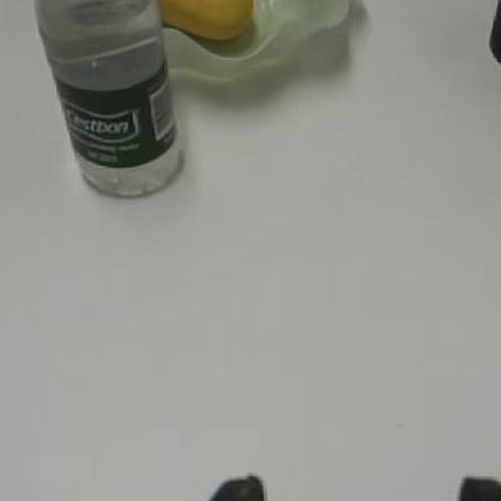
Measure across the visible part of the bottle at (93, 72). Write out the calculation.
Actual size ≈ 5.9 cm
Opposite edges: (53, 80), (167, 58)
Apparent size = sqrt((167 - 53)^2 + (80 - 58)^2) = 116 px
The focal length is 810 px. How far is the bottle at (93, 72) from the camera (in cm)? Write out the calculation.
Depth = focal length * actual size / apparent size = 810 * 5.9 / 116 = 41.2 cm
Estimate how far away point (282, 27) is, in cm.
52.8
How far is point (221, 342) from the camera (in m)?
0.430
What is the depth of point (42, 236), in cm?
46.3
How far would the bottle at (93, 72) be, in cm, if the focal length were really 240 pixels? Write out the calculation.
Depth = focal length * actual size / apparent size = 240 * 5.9 / 116 = 12.2 cm
